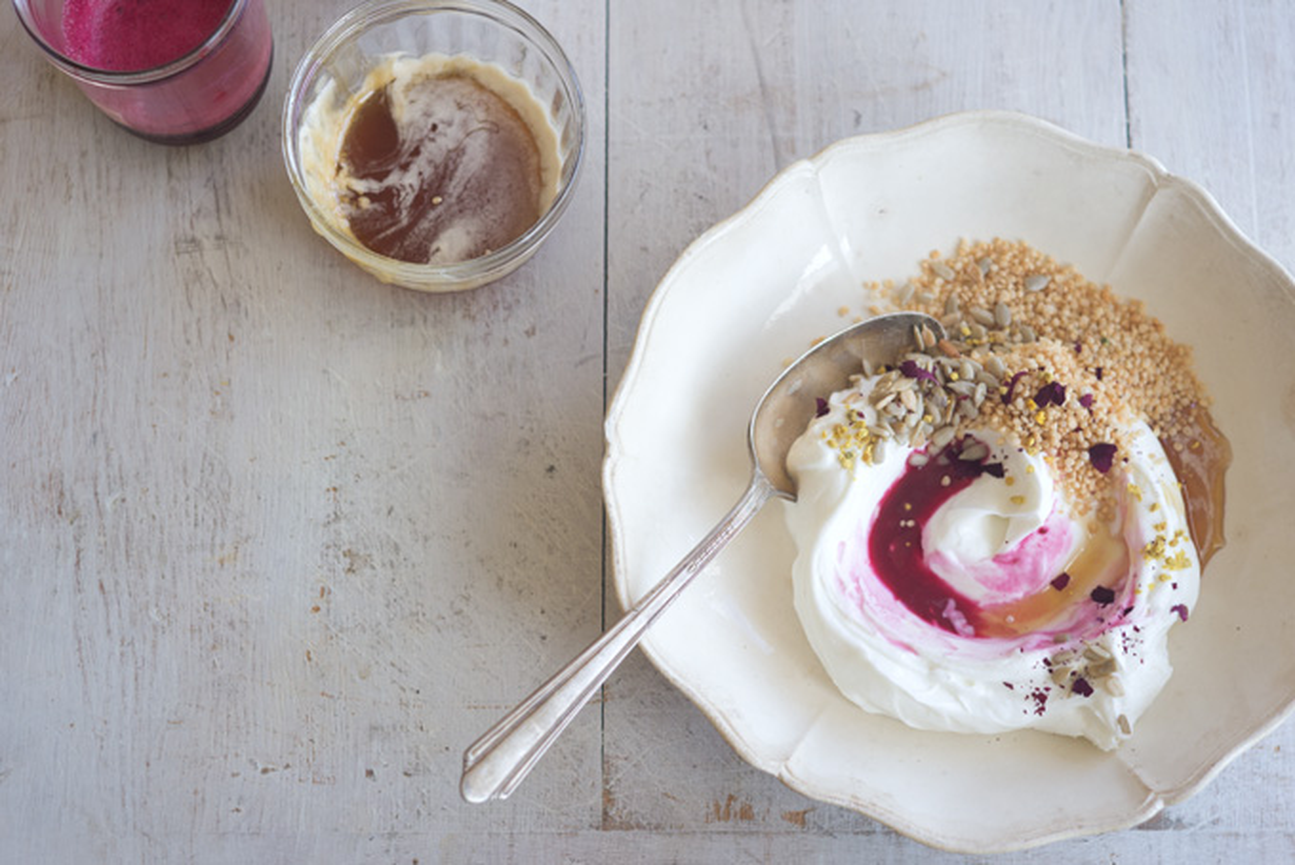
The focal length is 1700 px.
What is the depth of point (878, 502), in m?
0.477
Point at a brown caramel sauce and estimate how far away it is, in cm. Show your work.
Location: (438, 170)
Edges: (338, 162), (541, 180)
Apparent size = √((541 - 338)² + (180 - 162)²) = 204 px
Actual size ≈ 6.0 cm
Distance = focal length × actual size / apparent size = 1700 × 6.0 / 204 = 50.0 cm
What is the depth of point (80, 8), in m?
0.489
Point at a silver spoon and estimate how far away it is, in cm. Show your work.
Location: (768, 481)
Edges: (471, 801), (897, 313)
Apparent size = √((897 - 471)² + (801 - 313)²) = 648 px
Actual size ≈ 17.5 cm
Distance = focal length × actual size / apparent size = 1700 × 17.5 / 648 = 45.9 cm
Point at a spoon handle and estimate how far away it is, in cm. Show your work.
Location: (585, 671)
Edges: (463, 797), (768, 484)
Apparent size = √((768 - 463)² + (797 - 484)²) = 437 px
Actual size ≈ 11.2 cm
Distance = focal length × actual size / apparent size = 1700 × 11.2 / 437 = 43.6 cm
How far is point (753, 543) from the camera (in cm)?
48.8
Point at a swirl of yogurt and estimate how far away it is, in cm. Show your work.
Location: (989, 582)
Edges: (795, 536), (1179, 620)
Apparent size = √((1179 - 795)² + (620 - 536)²) = 393 px
Actual size ≈ 10.9 cm
Distance = focal length × actual size / apparent size = 1700 × 10.9 / 393 = 47.2 cm
